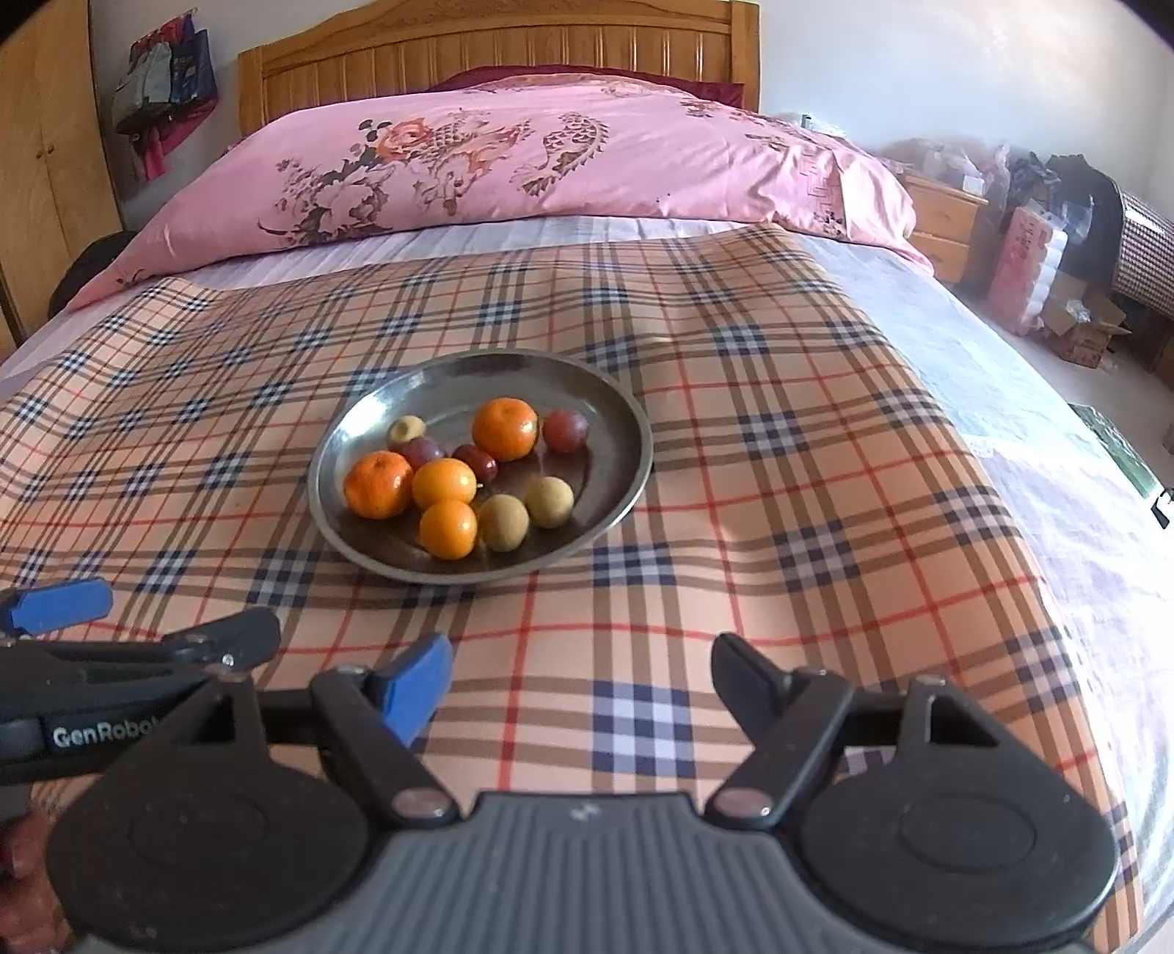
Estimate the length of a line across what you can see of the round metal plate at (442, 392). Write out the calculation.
Real size ≈ 20.8 cm
Edges: (309, 502), (650, 430)
Apparent size = √((650 − 309)² + (502 − 430)²) = 349 px
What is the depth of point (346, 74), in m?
1.373
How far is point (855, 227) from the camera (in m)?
0.818
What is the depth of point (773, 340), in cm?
39.2
